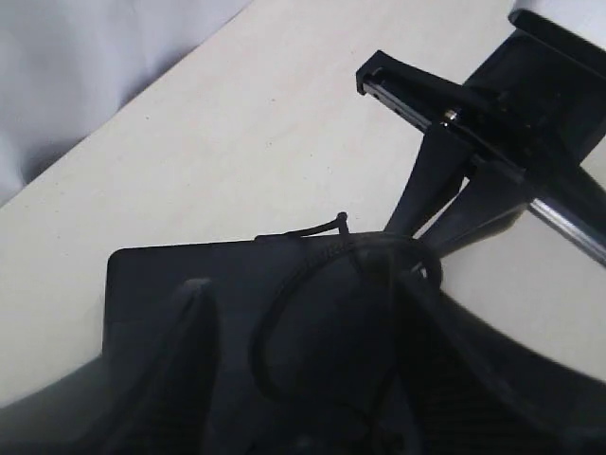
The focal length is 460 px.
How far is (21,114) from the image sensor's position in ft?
1.391

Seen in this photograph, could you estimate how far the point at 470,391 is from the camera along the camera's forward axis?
7.1cm

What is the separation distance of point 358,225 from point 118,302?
247 millimetres

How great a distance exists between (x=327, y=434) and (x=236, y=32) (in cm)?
49.6

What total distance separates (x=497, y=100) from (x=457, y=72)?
445 millimetres

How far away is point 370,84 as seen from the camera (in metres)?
0.272

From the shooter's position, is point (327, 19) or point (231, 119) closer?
point (231, 119)

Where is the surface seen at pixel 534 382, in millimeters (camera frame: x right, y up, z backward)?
(33, -25, -66)

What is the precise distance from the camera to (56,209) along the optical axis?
453 millimetres

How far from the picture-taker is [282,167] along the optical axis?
1.697ft

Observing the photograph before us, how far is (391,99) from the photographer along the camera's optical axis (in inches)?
10.44

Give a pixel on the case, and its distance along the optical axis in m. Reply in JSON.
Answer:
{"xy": [180, 276], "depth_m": 0.370}

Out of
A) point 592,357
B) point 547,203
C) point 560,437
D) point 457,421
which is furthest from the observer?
point 592,357

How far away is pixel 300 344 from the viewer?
35.9cm

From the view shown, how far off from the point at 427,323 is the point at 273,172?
0.428 meters

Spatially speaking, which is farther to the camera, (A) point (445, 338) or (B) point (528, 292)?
(B) point (528, 292)

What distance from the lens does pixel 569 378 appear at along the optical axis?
6.8 cm

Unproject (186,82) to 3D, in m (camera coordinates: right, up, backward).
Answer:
(-0.138, 0.148, -0.561)
